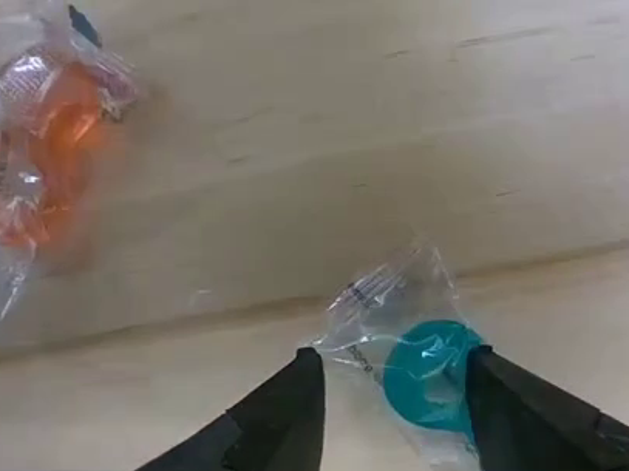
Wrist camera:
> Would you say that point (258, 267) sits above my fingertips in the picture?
yes
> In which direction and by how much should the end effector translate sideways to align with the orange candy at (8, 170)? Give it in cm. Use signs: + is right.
-8.7
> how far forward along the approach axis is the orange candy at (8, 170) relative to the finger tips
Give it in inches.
0.6
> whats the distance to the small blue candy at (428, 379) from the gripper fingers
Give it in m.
0.007
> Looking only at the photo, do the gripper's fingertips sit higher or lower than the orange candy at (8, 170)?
lower
